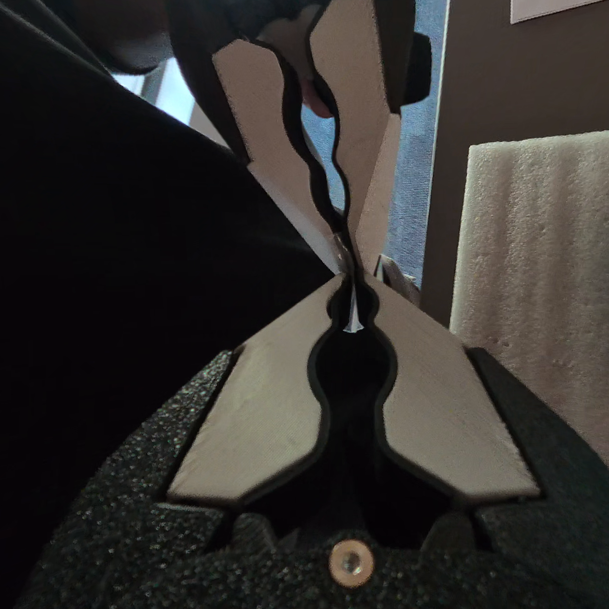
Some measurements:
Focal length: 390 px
Question: What is the Euclidean distance between pixel <289, 242> and pixel <534, 291> (centimeters)?
Answer: 16.1

Question: Guess how far pixel <534, 291> is from the lens. In centimeters, please.
Answer: 22.4

Question: How far away does pixel <289, 242> sit from the point where this was shot (centimeters)?
Answer: 26.8

Question: Tell me if pixel <48, 289> is beyond 10 centimeters from the camera. Yes or no?
Answer: Yes

Question: Quick check: how far is pixel <206, 66> from pixel <509, 71> (centimeters)?
Answer: 24.3

